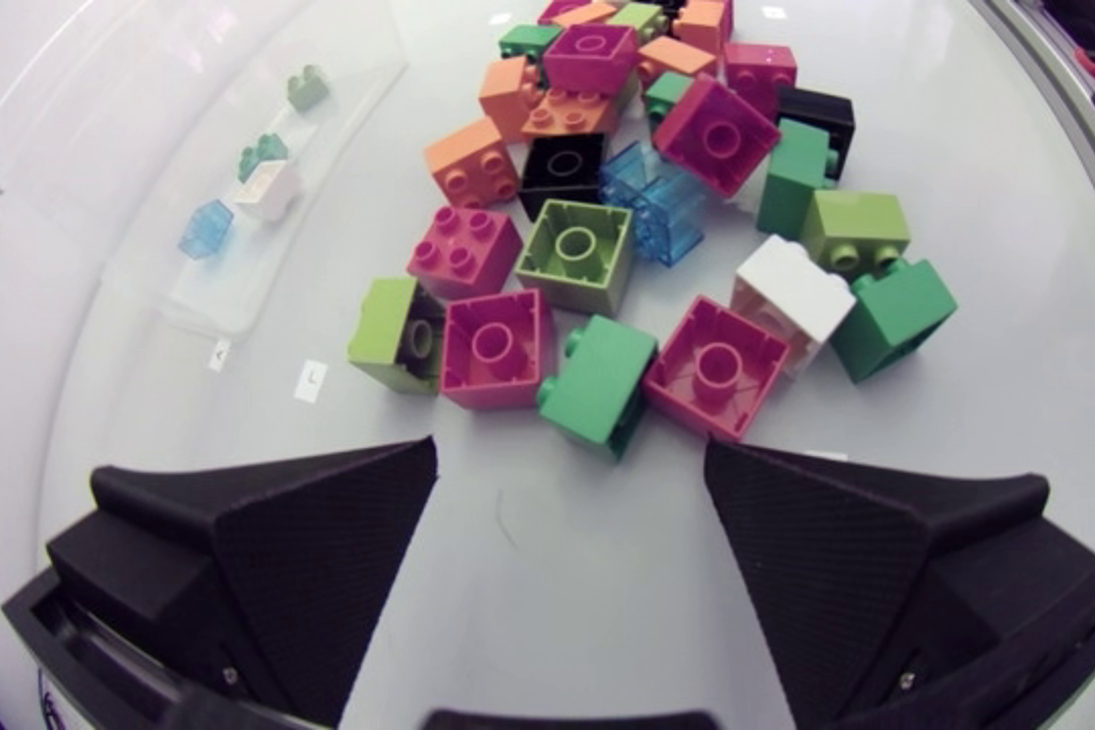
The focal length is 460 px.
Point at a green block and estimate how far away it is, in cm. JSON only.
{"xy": [599, 386], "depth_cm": 11.6}
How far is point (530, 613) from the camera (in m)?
0.122
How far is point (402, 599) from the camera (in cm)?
13.0
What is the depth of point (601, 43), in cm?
17.3
